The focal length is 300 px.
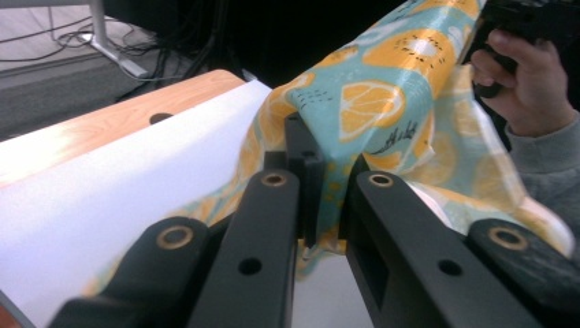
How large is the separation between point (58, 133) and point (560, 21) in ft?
2.07

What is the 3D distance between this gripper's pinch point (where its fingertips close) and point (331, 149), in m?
0.02

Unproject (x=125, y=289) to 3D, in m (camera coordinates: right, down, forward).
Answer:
(-0.028, 0.021, 0.050)

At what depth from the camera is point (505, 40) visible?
29.4 cm

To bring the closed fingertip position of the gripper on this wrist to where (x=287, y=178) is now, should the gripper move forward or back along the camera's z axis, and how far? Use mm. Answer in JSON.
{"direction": "back", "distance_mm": 26}

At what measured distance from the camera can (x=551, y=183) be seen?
1.187 feet

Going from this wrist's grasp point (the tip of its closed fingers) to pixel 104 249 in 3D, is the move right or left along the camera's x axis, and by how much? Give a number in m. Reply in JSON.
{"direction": "left", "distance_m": 0.203}

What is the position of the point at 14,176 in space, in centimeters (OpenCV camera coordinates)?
(-34.9, 1.6, 37.3)

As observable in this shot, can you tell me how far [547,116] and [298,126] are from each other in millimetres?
371

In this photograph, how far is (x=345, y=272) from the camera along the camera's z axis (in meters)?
0.39

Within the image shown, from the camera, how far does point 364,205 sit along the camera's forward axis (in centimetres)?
7.4

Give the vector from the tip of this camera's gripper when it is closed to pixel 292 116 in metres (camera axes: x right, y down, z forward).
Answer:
(-0.004, -0.014, 0.007)

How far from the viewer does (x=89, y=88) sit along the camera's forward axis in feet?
5.01

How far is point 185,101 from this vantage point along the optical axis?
0.61 m

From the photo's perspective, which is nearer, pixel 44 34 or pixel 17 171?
pixel 17 171

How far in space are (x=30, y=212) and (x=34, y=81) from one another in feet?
5.07

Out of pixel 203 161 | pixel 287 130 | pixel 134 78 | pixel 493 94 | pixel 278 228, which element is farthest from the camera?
pixel 134 78

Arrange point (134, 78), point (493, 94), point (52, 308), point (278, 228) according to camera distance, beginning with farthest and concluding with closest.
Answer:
point (134, 78)
point (493, 94)
point (52, 308)
point (278, 228)

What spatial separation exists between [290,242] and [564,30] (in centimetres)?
36.4

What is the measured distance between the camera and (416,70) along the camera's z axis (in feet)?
0.34

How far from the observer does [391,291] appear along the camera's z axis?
0.06 m

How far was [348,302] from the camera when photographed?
0.36 m

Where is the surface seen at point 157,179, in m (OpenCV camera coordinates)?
(-0.178, 0.021, 0.399)

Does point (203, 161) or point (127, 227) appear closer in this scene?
point (127, 227)

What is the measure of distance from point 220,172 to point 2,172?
0.27 metres

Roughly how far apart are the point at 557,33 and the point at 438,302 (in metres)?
0.36
